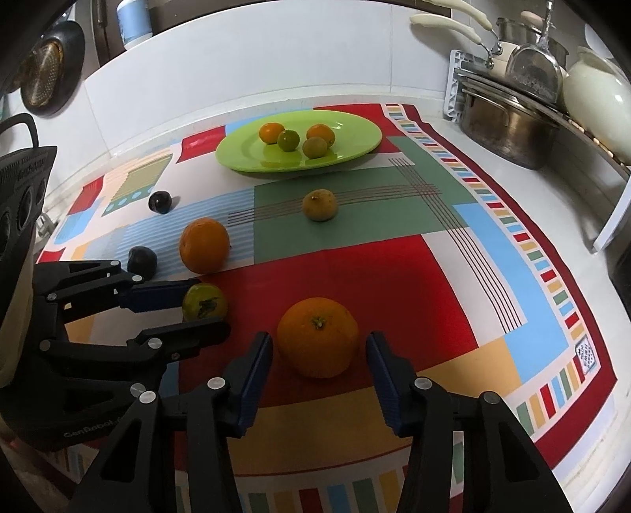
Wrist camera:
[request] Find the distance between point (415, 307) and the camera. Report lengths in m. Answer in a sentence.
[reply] Point (415, 307) is at a depth of 0.145 m.
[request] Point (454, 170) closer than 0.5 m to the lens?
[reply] yes
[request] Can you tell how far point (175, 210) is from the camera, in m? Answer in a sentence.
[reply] The distance from the camera to point (175, 210) is 0.230 m.
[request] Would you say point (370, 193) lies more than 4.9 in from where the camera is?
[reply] yes
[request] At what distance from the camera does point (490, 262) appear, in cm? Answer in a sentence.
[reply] Relative to the camera, point (490, 262) sits at a depth of 16.2 cm.
